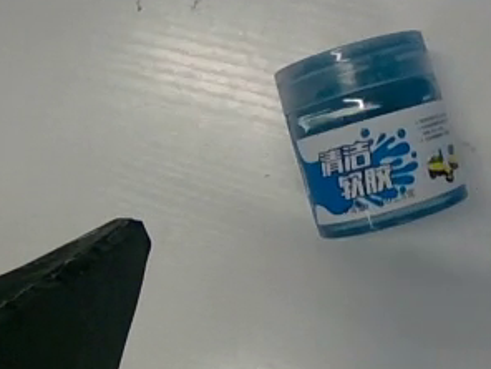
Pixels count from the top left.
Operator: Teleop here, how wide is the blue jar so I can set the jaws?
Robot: 0.059 meters or so.
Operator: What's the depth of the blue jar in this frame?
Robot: About 0.240 meters from the camera.
